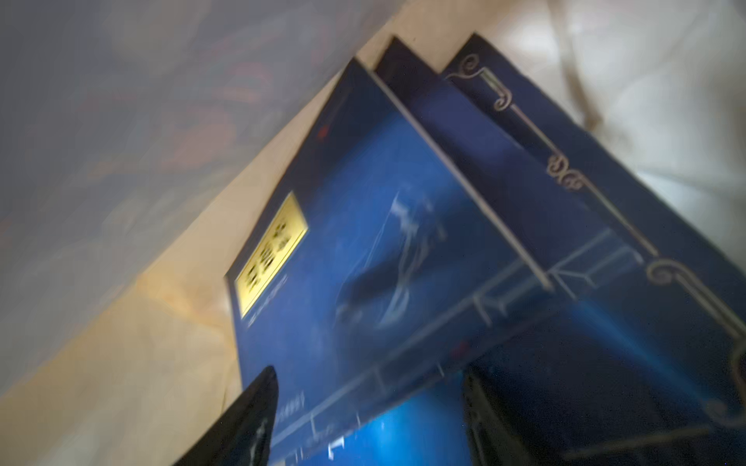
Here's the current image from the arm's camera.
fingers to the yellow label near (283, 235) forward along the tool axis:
3.3 inches
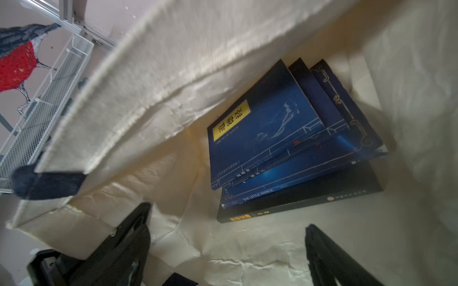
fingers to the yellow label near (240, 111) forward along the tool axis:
8.5 inches
